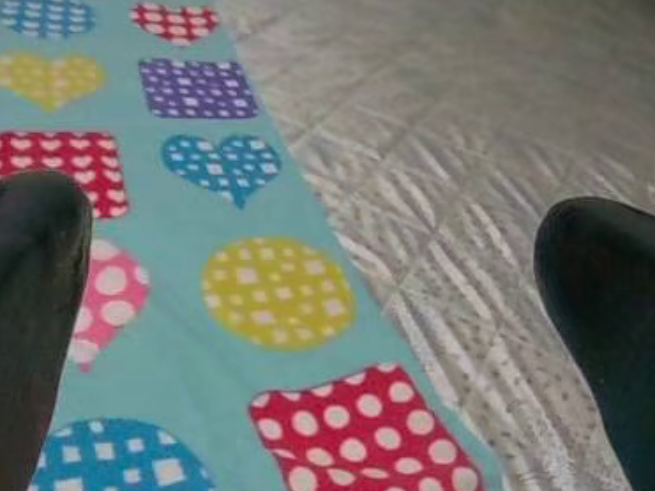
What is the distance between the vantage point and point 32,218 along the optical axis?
82 mm

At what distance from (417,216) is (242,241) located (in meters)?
0.192

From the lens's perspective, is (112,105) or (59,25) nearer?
(112,105)

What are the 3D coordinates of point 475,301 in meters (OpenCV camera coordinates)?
(0.130, 0.048, 0.657)

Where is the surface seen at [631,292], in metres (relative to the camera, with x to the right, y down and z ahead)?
(0.034, 0.005, 0.085)

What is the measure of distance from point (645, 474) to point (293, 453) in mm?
427

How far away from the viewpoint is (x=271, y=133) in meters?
0.785

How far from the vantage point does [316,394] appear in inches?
20.99

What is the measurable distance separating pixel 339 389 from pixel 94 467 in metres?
0.182

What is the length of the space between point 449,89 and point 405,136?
0.564 feet

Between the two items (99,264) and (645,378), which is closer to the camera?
(645,378)

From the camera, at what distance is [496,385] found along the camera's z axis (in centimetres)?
58.6

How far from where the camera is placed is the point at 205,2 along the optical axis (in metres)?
1.004

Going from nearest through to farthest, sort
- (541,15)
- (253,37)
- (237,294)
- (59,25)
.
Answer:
(237,294) < (59,25) < (253,37) < (541,15)

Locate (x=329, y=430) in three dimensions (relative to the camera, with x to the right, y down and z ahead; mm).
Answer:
(0, 127, 516)

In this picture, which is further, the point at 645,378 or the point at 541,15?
the point at 541,15

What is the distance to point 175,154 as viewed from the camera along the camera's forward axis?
711 mm

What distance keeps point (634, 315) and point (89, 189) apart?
61.0 centimetres

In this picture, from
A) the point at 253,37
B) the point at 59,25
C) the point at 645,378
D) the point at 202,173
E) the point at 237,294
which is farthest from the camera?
the point at 253,37

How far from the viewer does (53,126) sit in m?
0.695

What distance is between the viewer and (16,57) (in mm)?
771

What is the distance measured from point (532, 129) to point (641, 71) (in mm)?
404

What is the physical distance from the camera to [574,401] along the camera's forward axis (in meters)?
0.592
